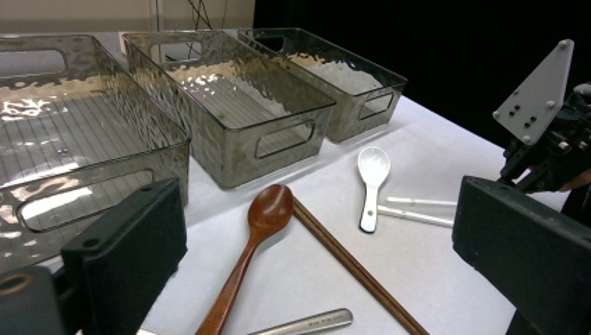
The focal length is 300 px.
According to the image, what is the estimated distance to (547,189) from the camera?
1.004ft

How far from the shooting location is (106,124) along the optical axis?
0.356 metres

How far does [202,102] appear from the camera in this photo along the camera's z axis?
17.42 inches

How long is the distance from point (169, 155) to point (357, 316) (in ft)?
0.645

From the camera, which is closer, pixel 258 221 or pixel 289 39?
pixel 258 221

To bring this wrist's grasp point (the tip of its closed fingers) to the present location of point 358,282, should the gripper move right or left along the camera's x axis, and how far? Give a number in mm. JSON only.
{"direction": "right", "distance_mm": 46}

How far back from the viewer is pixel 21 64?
1.231 ft

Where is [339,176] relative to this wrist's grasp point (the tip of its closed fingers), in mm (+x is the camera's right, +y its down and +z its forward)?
(46, 5, 263)

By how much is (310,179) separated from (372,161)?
91 mm

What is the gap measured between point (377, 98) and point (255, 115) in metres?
0.178

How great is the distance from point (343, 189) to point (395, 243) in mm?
85

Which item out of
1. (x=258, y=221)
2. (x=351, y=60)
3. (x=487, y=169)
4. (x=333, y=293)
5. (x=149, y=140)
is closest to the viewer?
(x=333, y=293)

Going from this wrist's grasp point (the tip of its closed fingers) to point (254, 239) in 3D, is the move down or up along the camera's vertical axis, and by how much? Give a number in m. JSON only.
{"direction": "down", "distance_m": 0.055}

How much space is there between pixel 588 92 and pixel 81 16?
1.067 meters

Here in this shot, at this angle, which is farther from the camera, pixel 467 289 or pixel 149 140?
pixel 149 140

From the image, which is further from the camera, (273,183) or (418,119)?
(418,119)

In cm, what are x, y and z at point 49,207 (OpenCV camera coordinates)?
(-20.8, 3.4, 25.4)

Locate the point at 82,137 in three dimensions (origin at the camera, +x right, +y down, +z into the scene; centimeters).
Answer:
(-23.4, -3.3, 33.2)

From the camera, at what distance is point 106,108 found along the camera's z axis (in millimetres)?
382

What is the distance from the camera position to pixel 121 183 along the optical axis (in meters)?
0.292

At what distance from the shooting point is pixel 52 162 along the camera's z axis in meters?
0.294

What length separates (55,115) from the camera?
35.2cm

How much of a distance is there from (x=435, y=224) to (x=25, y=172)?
0.421 metres

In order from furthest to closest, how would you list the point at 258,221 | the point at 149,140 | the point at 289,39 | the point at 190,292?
the point at 289,39
the point at 149,140
the point at 258,221
the point at 190,292

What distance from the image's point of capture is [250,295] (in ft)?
0.768

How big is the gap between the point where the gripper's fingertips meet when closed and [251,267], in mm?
167

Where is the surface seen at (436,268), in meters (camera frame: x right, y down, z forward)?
(0.140, 0.099, 0.293)
